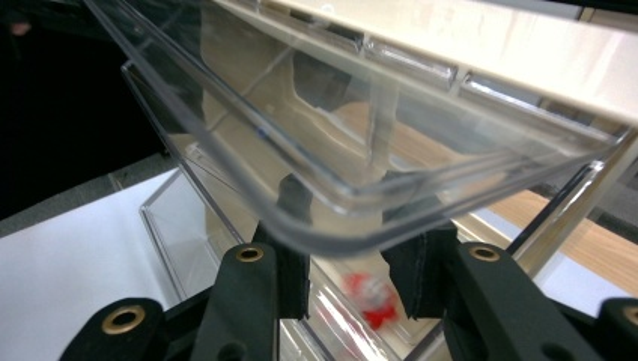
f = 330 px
Question: Tell me the distance from the viewpoint to the surface at (x=121, y=224). Round it.
Answer: 16 inches

Question: Please report the distance between the lens and the surface at (x=98, y=224). Round it.
Answer: 16 inches

Question: What is the range offset of the surface at (x=113, y=185) behind the surface at (x=175, y=268)? Round it.
Answer: 37 inches

